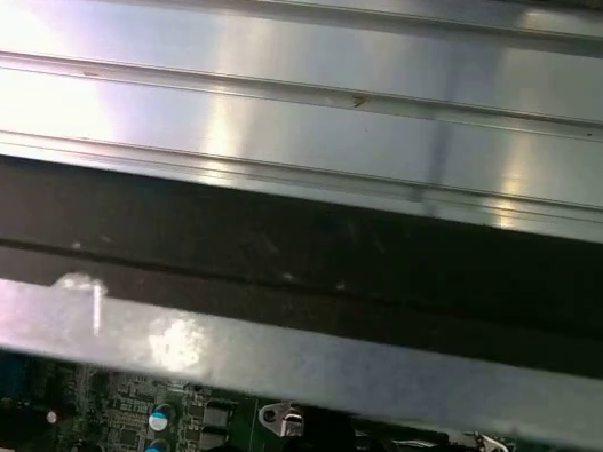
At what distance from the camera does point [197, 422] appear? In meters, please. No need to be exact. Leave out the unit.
0.19
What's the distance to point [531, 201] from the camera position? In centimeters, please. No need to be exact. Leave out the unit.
22
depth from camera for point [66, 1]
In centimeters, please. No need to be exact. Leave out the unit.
22
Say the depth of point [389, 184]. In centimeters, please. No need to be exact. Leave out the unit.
22
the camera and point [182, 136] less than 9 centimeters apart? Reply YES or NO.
NO
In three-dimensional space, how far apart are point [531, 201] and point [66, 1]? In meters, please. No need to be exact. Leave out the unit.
0.25
